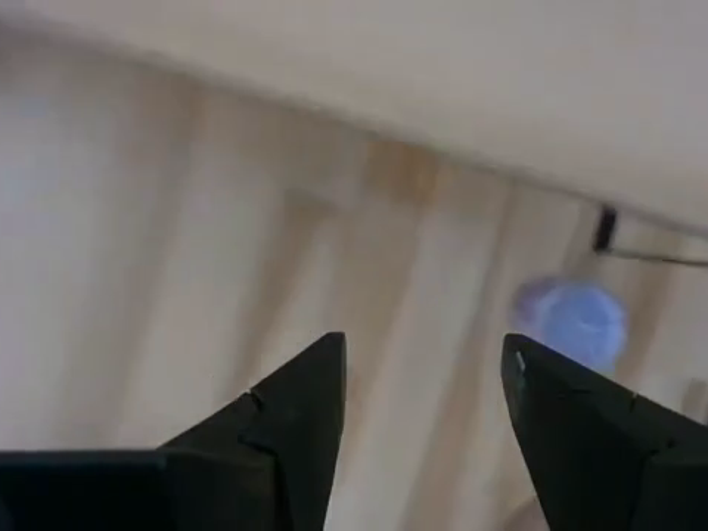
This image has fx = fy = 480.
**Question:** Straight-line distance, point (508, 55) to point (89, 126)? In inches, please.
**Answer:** 9.4 inches

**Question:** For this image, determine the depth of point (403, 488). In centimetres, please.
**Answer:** 31.8 centimetres

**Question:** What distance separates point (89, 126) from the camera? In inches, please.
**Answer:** 11.2 inches

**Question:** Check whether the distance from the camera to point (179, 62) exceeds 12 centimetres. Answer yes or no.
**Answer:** yes

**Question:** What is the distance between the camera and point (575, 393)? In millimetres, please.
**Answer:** 73 millimetres

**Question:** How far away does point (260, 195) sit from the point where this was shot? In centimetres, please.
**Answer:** 30.1 centimetres

